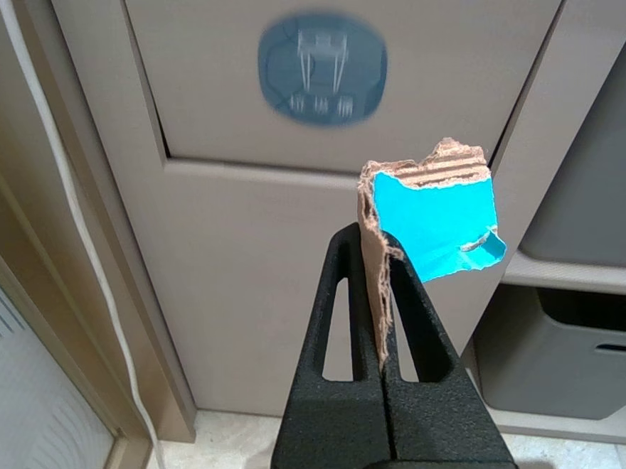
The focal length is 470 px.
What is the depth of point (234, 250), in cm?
51.4
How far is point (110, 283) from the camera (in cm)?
49.5
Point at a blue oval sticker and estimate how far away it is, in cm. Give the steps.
Location: (321, 69)
Endpoints: (257, 68), (387, 68)
Size in pixels = 387 - 257 = 130 px
Real size ≈ 10.0 cm
Depth = focal length * real size / size in pixels = 470 * 10.0 / 130 = 36.2 cm
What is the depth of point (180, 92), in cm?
38.3
